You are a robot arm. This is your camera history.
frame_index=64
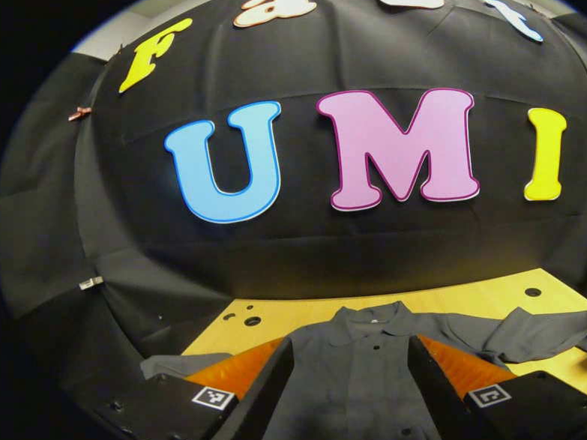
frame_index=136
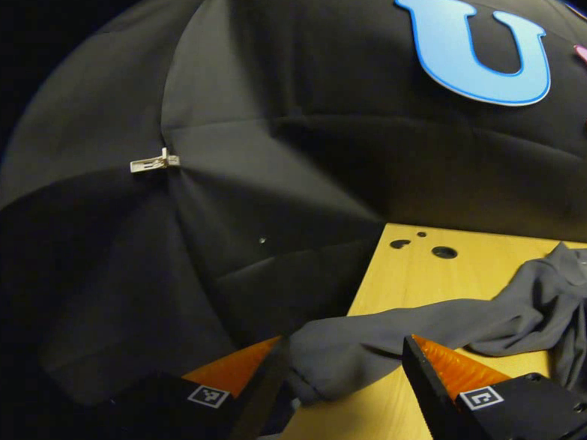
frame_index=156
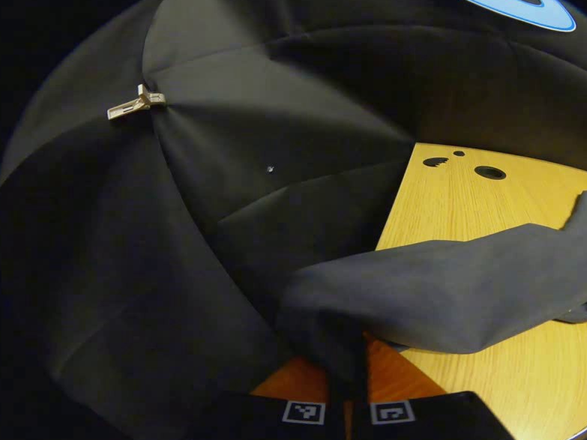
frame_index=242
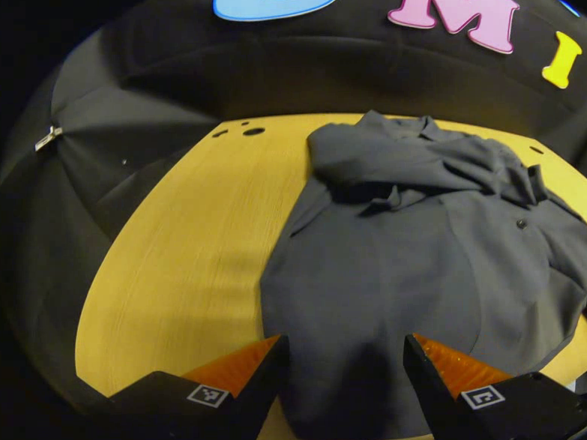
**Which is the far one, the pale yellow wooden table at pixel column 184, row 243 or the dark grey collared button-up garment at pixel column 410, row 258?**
the pale yellow wooden table

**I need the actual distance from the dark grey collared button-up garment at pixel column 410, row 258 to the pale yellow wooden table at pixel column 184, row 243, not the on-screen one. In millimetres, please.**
245 mm

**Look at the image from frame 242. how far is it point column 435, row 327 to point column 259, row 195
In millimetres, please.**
269 mm

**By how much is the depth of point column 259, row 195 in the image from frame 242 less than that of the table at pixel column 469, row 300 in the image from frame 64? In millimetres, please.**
171 mm

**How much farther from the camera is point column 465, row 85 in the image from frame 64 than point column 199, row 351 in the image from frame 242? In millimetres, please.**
211 mm

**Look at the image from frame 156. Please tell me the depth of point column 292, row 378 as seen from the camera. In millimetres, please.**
91 mm

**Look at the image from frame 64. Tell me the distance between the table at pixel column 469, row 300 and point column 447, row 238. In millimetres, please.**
219 mm

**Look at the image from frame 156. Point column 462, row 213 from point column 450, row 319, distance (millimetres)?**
167 mm

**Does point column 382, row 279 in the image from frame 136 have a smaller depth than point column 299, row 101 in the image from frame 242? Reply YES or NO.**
YES

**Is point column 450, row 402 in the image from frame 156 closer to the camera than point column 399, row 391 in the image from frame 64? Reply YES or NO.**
YES

